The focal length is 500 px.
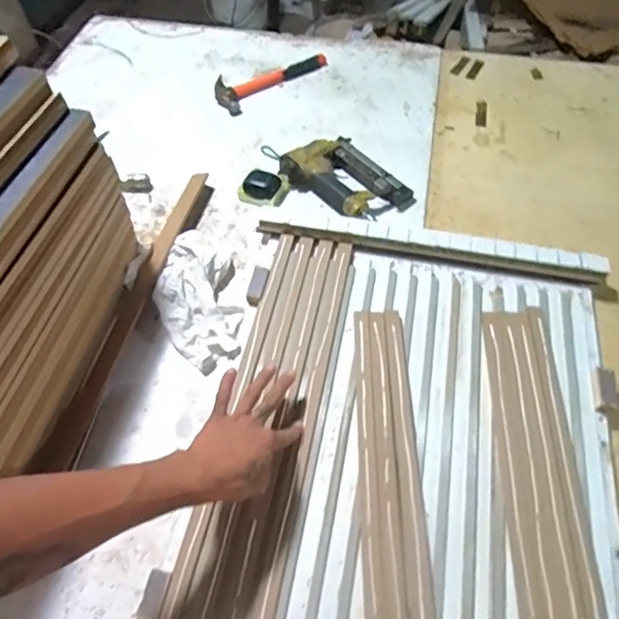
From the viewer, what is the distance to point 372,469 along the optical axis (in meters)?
0.571

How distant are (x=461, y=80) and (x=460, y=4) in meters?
1.239

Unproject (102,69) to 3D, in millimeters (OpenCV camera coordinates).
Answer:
(-416, -480, 1009)

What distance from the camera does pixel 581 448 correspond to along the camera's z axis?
1.933 ft

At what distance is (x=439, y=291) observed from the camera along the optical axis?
0.716 metres

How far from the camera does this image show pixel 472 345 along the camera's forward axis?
0.664 metres

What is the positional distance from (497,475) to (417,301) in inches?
9.79

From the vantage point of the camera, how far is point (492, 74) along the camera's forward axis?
3.387 ft

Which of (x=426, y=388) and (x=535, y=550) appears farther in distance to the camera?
(x=426, y=388)

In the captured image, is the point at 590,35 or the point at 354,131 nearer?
the point at 354,131

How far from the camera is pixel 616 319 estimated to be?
714mm

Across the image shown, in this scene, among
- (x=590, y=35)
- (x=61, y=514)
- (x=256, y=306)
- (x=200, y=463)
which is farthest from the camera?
(x=590, y=35)

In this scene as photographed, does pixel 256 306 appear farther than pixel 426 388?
Yes

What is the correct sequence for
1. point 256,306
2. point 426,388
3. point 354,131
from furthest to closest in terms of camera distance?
1. point 354,131
2. point 256,306
3. point 426,388

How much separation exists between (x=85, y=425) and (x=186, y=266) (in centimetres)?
24.6

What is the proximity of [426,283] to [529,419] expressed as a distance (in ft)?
0.757

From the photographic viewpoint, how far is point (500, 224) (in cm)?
82.1

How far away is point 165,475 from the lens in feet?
1.419

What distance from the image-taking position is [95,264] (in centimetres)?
64.4

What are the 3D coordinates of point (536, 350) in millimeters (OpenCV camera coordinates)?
(295, 53, 654)

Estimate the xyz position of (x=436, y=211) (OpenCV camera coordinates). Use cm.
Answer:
(21.0, -16.1, 83.2)

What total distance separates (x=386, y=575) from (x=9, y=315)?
0.468 m

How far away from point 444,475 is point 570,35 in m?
1.793
